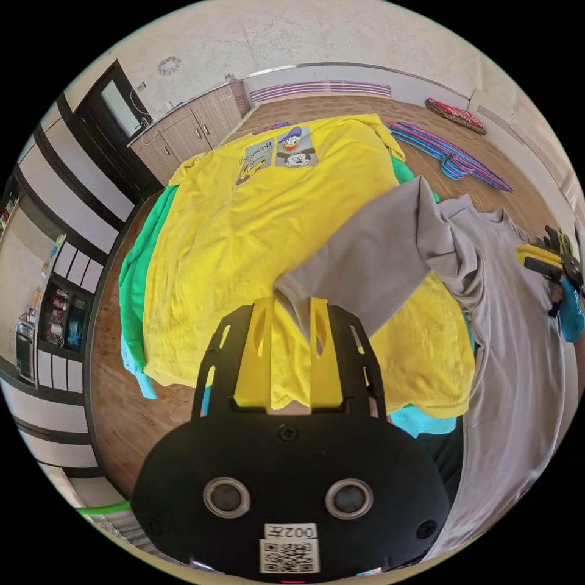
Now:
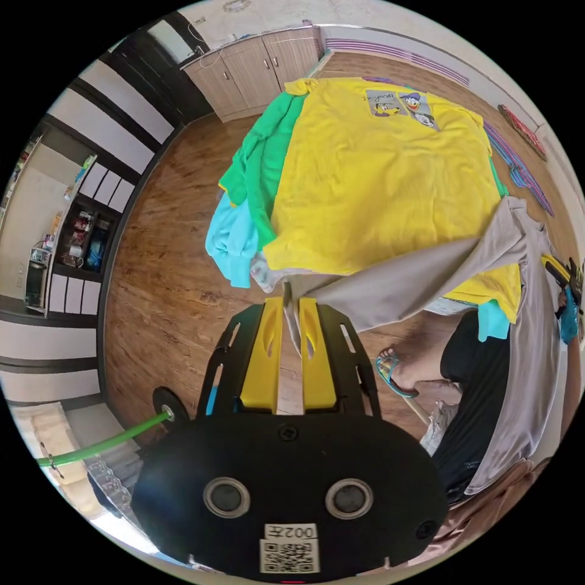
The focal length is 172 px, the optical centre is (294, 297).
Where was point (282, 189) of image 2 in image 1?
[146, 314]
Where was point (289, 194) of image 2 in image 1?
[150, 319]
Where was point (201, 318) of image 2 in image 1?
[169, 401]
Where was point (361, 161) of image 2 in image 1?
[194, 268]
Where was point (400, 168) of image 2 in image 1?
[231, 260]
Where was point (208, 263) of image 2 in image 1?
hidden
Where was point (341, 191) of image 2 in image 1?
[180, 312]
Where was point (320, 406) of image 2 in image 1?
on the gripper
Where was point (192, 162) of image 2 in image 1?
hidden
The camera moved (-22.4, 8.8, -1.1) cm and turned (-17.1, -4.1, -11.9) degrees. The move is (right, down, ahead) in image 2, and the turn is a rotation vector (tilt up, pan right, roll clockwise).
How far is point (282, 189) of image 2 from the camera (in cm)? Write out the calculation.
Match in image 1: (146, 314)
Lens distortion: too large to triangulate
Depth ≈ 26.2 cm
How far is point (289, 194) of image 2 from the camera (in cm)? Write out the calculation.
Match in image 1: (150, 319)
Lens distortion: too large to triangulate
Depth ≈ 26.0 cm
